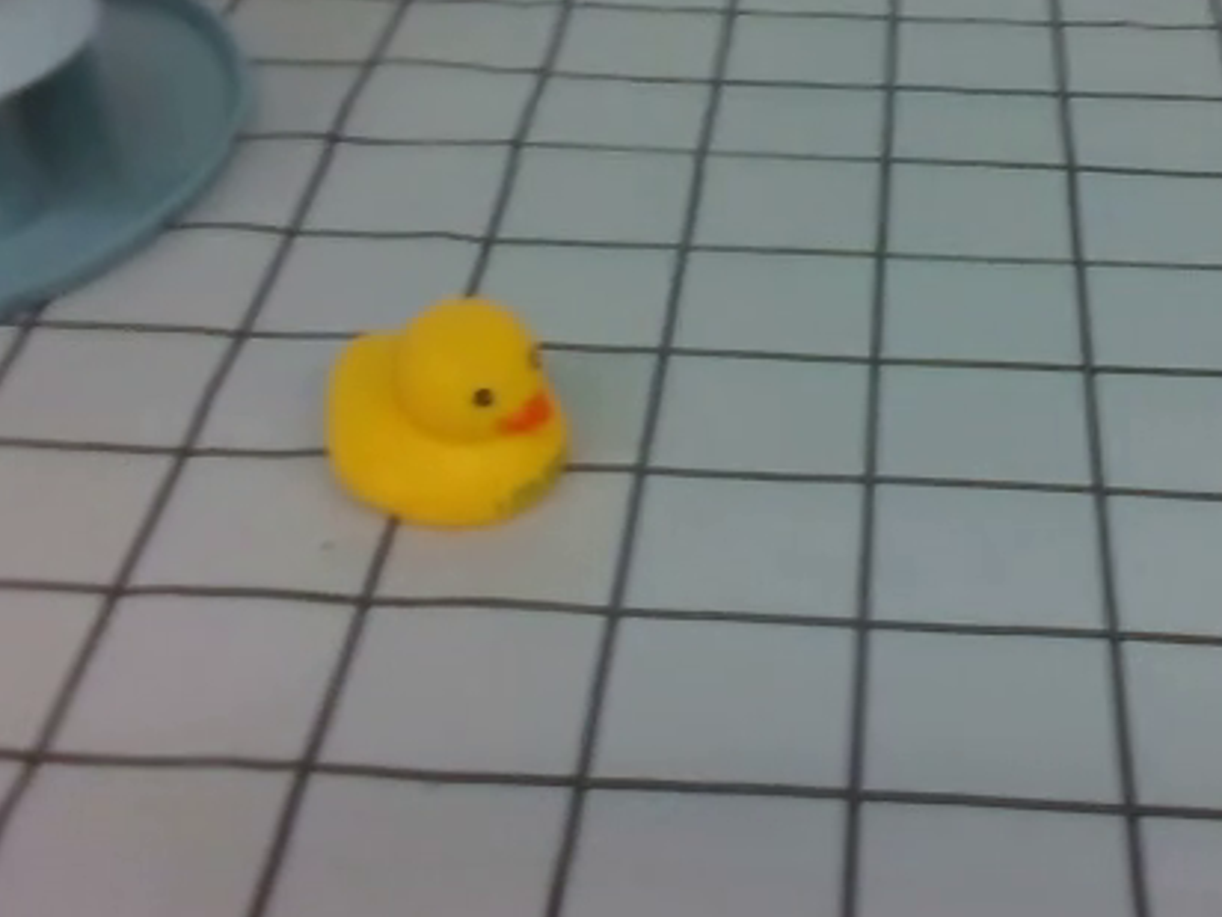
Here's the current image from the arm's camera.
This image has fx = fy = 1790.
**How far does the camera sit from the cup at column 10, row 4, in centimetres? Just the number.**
33.6

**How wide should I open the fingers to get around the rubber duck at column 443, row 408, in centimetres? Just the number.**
4.3

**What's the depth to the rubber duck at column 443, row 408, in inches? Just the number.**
12.8

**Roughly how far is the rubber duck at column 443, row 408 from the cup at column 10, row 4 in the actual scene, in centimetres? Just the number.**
11.2

